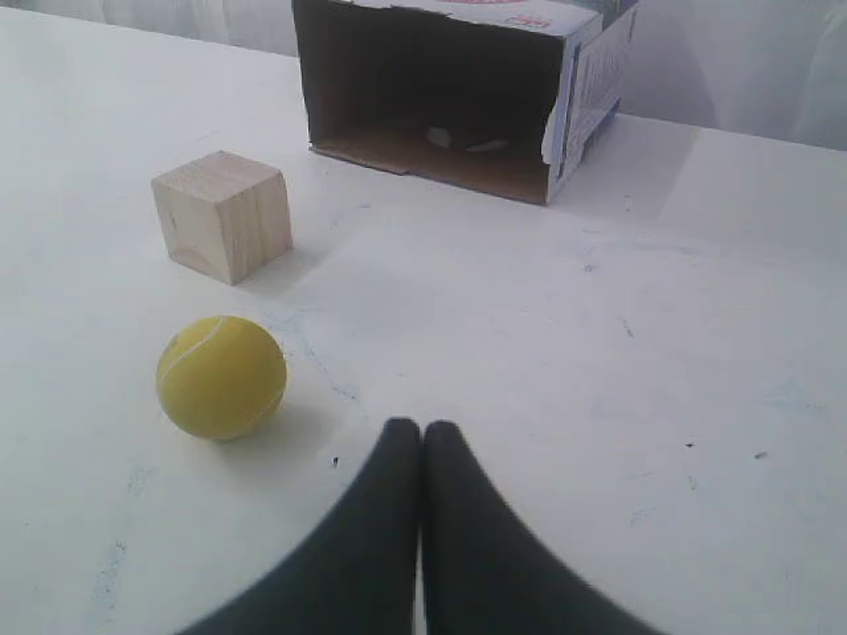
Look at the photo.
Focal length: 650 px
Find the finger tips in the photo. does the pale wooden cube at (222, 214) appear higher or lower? Higher
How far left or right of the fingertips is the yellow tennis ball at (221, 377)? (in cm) Left: 9.0 cm
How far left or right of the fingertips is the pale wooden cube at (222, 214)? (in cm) Left: 12.3 cm
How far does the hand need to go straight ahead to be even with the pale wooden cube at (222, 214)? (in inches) Roughly 12.1 in
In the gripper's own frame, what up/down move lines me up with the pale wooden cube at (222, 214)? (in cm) Down: 2.8 cm
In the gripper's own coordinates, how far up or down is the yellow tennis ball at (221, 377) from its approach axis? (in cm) Down: 7.2 cm
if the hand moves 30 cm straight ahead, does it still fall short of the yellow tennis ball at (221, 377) No
